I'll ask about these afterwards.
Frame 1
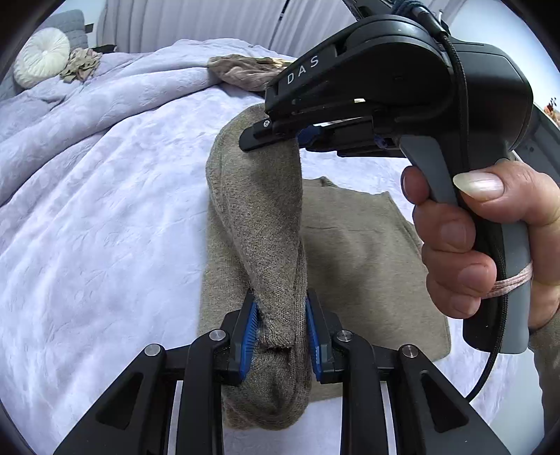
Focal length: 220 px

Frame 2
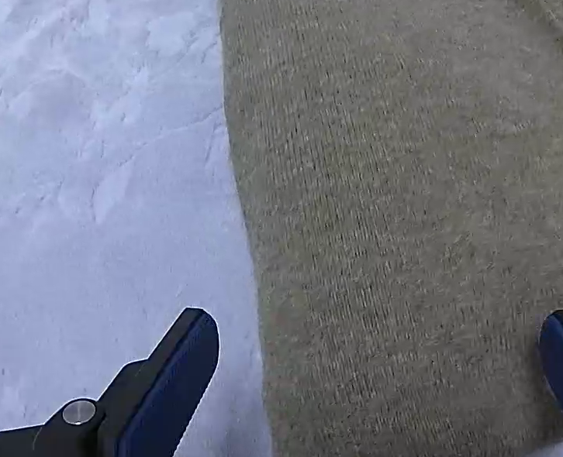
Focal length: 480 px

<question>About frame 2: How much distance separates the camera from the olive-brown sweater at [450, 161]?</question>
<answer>about 15.4 cm</answer>
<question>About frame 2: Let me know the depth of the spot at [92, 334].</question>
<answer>about 17.8 cm</answer>
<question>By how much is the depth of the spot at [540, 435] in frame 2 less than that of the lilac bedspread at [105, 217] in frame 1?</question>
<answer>9.2 cm</answer>
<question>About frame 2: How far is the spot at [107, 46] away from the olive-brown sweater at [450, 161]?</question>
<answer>about 19.2 cm</answer>
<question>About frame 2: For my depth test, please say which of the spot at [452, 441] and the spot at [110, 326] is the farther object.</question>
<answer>the spot at [110, 326]</answer>
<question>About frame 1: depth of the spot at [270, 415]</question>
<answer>about 8.8 cm</answer>
